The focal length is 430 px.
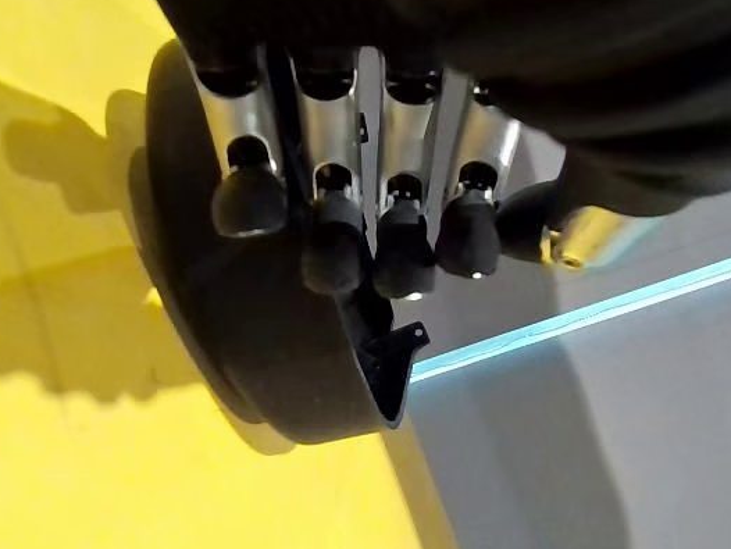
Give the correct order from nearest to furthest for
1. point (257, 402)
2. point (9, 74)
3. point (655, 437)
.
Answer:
point (9, 74), point (257, 402), point (655, 437)

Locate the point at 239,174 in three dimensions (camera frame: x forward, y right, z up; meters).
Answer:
(0.102, -0.029, 0.023)

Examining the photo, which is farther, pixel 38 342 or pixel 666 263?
pixel 666 263

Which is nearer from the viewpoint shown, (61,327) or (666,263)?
(61,327)

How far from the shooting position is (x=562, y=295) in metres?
0.703

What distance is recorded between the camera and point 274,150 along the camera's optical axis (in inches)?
4.10

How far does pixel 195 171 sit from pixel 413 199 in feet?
0.234

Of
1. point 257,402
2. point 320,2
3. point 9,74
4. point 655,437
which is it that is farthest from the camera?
point 655,437

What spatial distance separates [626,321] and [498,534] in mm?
415

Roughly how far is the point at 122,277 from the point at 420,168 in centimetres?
9.6

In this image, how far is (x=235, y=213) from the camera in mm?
100

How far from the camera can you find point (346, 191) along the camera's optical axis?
119 millimetres

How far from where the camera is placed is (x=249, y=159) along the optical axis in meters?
0.103

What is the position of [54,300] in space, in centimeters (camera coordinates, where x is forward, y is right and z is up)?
(11.1, -7.9, -0.7)

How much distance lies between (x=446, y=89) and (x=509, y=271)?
627 mm

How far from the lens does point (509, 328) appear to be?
0.709 meters

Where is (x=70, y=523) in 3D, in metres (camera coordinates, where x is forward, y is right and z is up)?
(0.091, -0.065, -0.054)

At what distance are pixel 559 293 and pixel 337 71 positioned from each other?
2.262ft

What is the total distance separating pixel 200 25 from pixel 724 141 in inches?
3.12

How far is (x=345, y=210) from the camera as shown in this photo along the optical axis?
0.379 feet

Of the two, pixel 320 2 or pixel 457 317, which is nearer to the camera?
pixel 320 2

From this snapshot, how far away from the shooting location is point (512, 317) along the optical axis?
0.706 meters

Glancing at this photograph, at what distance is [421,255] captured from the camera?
0.371 ft
